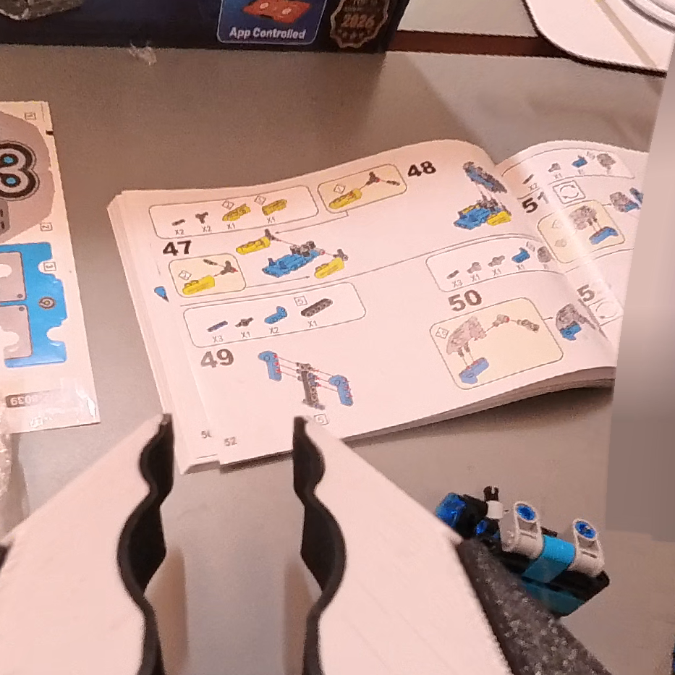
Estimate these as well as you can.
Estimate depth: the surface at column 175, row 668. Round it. Along the camera's viewing axis, the surface at column 175, row 668 is 15 centimetres out.
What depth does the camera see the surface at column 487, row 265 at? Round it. Measured from the camera, the surface at column 487, row 265 is 26 centimetres away.
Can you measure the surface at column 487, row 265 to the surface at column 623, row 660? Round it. Going straight from the surface at column 487, row 265 to the surface at column 623, row 660 covers 15 centimetres.
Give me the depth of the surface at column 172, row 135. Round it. Relative to the camera, the surface at column 172, row 135 sits at a depth of 29 centimetres.
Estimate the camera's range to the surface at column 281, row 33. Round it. The surface at column 281, row 33 has a depth from the camera of 34 centimetres.
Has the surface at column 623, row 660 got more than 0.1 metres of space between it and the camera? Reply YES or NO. YES.
